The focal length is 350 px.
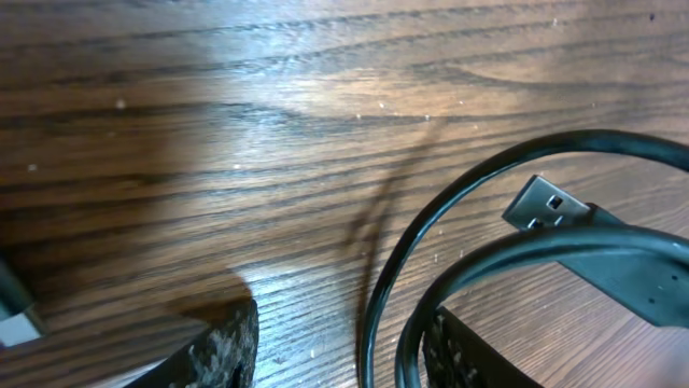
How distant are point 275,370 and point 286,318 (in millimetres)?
18

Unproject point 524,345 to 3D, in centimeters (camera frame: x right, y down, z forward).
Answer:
(9.1, 7.7, 17.7)

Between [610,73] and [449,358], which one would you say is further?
[610,73]

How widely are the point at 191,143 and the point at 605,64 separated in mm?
161

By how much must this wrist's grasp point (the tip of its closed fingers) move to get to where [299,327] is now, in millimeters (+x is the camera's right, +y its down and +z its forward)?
(-13, 6, 10)

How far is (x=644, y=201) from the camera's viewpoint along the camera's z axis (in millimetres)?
196

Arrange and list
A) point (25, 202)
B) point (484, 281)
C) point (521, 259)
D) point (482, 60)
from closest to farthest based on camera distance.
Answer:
point (25, 202), point (521, 259), point (482, 60), point (484, 281)

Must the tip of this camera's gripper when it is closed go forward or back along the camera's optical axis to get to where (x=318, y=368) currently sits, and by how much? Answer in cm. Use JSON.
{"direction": "forward", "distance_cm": 1.8}

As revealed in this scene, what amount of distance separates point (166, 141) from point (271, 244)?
0.118ft

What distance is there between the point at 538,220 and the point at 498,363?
0.165ft

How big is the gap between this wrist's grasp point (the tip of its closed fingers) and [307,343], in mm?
21

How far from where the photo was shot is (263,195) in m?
0.088

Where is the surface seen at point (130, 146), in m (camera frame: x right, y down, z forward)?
(-0.044, -0.010, 0.072)

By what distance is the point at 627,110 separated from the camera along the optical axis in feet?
0.525

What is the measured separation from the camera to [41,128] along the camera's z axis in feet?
0.210

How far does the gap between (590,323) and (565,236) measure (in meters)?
0.173

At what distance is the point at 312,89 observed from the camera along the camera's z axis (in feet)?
0.284

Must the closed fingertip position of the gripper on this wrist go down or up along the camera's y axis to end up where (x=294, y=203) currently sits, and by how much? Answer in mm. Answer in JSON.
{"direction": "up", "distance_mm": 32}

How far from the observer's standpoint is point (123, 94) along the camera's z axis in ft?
0.225

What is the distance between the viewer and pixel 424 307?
0.296 ft

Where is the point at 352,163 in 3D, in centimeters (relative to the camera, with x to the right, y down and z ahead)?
(0.2, -0.9, 9.8)

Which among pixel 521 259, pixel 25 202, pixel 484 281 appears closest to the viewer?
pixel 25 202

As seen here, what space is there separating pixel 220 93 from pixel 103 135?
0.080ft

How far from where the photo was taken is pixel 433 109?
0.348 feet

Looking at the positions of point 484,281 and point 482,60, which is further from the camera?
point 484,281

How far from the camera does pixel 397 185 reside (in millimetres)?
108
